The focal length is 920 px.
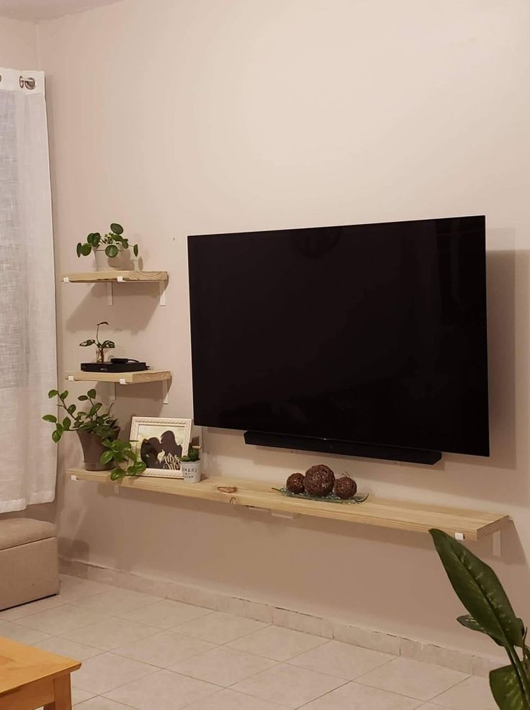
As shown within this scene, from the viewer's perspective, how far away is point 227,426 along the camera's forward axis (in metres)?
3.75

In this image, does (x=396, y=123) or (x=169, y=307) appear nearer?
(x=396, y=123)

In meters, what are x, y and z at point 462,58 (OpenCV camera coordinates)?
(0.67, -1.01, 3.12)

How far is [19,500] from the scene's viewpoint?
4.33 m

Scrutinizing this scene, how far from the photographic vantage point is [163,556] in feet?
13.8

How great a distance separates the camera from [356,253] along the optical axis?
10.8 feet

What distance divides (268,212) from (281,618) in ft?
5.43

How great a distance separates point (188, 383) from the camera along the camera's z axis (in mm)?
4016

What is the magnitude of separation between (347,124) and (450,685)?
2039 mm

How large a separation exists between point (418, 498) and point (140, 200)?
1846 millimetres

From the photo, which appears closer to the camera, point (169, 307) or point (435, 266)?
point (435, 266)

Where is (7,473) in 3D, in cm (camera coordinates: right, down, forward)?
(-121, 56, 430)

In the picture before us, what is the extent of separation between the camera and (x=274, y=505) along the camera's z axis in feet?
11.2

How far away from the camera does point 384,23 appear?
3307mm

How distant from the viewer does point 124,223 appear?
13.8 ft

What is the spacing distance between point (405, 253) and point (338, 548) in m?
1.20

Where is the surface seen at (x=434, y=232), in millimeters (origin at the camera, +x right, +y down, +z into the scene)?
(568, -409, 3068)

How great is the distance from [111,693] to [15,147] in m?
2.51

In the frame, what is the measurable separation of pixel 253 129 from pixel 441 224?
105 cm

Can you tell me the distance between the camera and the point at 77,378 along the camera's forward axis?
13.3 feet
